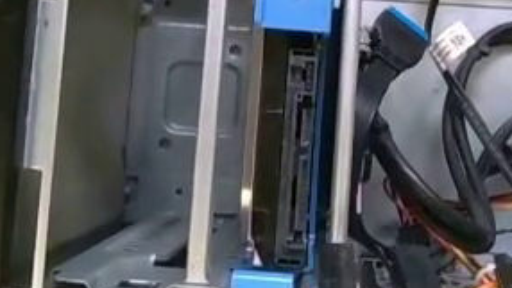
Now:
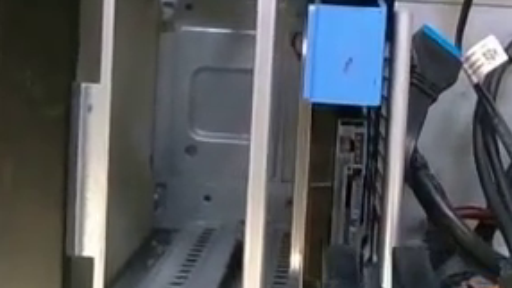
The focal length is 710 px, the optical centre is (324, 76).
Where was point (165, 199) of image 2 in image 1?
[137, 193]
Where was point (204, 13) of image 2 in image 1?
[182, 9]
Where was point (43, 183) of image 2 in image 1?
out of view
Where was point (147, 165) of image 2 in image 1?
[119, 152]
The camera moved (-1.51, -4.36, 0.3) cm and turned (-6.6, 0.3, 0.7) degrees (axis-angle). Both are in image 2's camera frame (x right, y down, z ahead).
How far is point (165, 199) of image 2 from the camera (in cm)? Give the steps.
Same point in image 1: (137, 193)
Lens distortion: small
Corrected for the turn = (137, 193) rotated by (6.6, -0.3, -0.7) degrees = (136, 113)
Shift in y = 113 − 199 = -86 px
Pixels from centre = 113 − 76 = 37 px
Depth = (focal length × move down − pixels from centre × move ahead) ÷ shift = (710 × (-4.36) − 37 × 0.3) ÷ (-86) = (-3095.6 − 11.1) ÷ (-86) = -3106.7 ÷ (-86) = 36.1 cm
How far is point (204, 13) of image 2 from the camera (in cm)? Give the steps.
Same point in image 1: (182, 9)
Lens distortion: small
Corrected for the turn = (182, 9) rotated by (6.6, -0.3, -0.7) degrees = (174, -73)
Shift in y = -73 − 13 = -86 px
Pixels from centre = -73 − 76 = -149 px
Depth = (focal length × move down − pixels from centre × move ahead) ÷ shift = (710 × (-4.36) − (-149) × 0.3) ÷ (-86) = (-3095.6 − (-44.7)) ÷ (-86) = -3050.9 ÷ (-86) = 35.5 cm
